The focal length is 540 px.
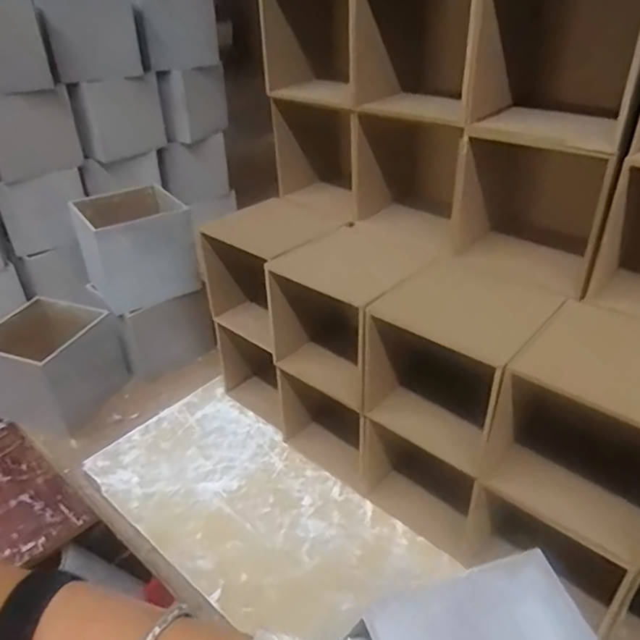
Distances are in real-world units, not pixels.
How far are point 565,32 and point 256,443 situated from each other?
1.574 feet

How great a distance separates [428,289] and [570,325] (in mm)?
109

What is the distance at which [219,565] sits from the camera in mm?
477

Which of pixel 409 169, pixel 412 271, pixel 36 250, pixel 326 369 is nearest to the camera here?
pixel 412 271

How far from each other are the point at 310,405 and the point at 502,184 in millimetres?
308

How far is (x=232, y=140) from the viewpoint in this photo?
0.963m

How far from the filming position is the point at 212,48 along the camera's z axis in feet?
2.792

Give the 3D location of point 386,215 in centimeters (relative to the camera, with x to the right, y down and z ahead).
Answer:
(6.7, -10.6, 54.8)

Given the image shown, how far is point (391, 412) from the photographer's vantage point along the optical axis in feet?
1.528

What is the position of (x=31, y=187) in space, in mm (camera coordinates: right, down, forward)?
(-388, -178, 726)

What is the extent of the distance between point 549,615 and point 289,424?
37.5cm

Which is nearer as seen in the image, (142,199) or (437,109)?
(437,109)

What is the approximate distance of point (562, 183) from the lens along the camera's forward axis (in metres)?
0.470

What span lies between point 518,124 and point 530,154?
0.202 ft

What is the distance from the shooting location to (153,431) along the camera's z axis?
621mm

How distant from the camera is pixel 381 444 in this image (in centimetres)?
54.6

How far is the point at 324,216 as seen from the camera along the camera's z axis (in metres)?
0.549

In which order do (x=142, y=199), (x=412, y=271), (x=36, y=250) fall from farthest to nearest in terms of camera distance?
1. (x=36, y=250)
2. (x=142, y=199)
3. (x=412, y=271)

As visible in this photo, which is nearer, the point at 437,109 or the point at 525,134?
the point at 525,134

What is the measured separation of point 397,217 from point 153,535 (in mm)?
389

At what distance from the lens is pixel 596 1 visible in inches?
15.92

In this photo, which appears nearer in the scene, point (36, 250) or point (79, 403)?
point (79, 403)

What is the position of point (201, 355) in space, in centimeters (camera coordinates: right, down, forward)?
(-16.3, 4.9, 74.3)
